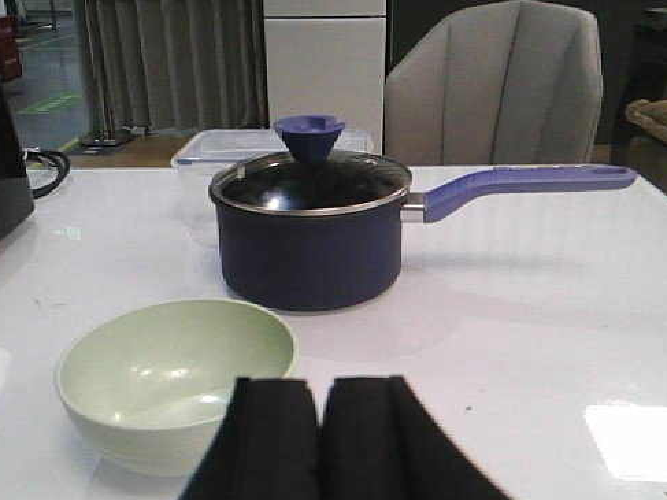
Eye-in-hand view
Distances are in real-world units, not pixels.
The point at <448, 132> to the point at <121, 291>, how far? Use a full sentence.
The straight-line distance between the point at <448, 132> and the point at <121, 291> is 120.5 cm.
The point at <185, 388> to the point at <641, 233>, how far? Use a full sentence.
The straight-line distance between the point at <185, 388> and the point at <641, 233> is 48.9 cm.
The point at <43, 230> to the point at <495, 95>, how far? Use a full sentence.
The straight-line distance between the point at <43, 230> and the point at <495, 95> is 118.5 cm.
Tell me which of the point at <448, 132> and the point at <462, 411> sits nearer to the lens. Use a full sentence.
Depth-wise, of the point at <448, 132> and the point at <462, 411>, the nearer is the point at <462, 411>.
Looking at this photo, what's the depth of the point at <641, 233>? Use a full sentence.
The z-distance from the camera to the point at <641, 233> is 69.9 cm.
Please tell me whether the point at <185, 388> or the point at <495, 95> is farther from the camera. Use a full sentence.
For the point at <185, 388> versus the point at <495, 95>, the deeper object is the point at <495, 95>.
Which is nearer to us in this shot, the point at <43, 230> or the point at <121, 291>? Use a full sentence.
Of the point at <43, 230> and the point at <121, 291>, the shallower in depth is the point at <121, 291>.
